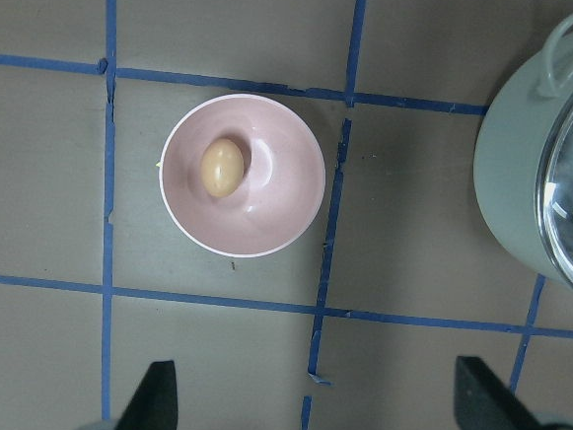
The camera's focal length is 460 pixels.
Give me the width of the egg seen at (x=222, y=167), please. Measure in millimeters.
45
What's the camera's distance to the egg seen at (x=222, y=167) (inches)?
17.3
